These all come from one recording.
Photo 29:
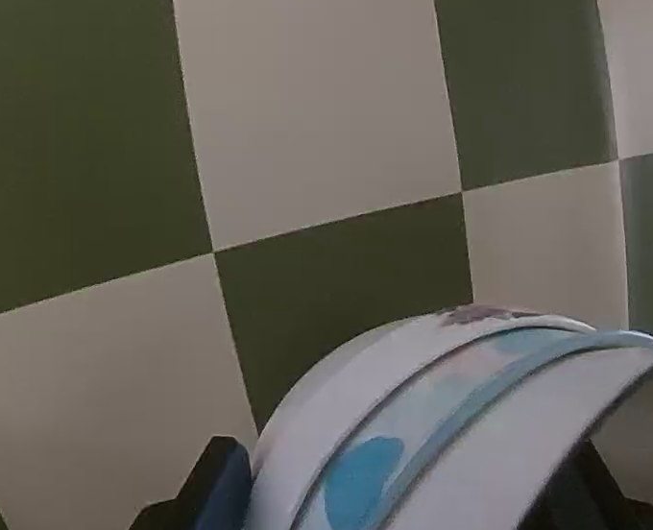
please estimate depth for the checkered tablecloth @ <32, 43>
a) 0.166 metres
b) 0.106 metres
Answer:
b
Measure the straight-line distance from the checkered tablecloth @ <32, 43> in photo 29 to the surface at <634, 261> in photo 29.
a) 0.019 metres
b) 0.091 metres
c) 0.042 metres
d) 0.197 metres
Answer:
d
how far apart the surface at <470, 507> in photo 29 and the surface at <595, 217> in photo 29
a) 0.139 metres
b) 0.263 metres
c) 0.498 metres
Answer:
a
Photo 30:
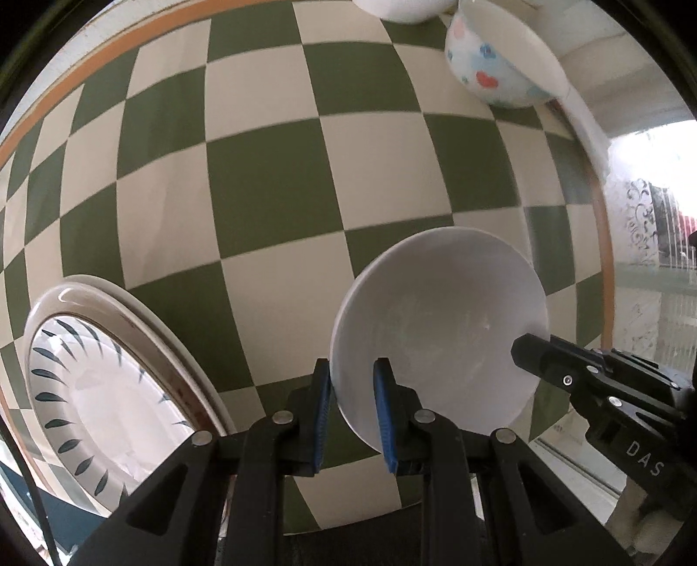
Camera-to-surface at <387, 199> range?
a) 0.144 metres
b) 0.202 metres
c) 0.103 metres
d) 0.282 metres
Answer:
a
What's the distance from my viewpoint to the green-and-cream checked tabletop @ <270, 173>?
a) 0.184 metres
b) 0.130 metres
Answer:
b
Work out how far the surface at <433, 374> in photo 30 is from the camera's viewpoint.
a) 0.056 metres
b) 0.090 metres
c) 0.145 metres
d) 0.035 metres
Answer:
c
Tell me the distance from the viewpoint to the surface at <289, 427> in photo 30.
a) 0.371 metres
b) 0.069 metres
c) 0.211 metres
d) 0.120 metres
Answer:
b
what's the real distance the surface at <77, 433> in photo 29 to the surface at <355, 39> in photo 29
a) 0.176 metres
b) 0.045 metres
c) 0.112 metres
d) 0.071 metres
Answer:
c
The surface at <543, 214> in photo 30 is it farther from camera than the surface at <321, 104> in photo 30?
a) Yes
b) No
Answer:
a
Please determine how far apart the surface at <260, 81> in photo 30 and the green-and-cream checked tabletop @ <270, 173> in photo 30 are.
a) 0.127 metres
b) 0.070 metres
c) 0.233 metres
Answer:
b
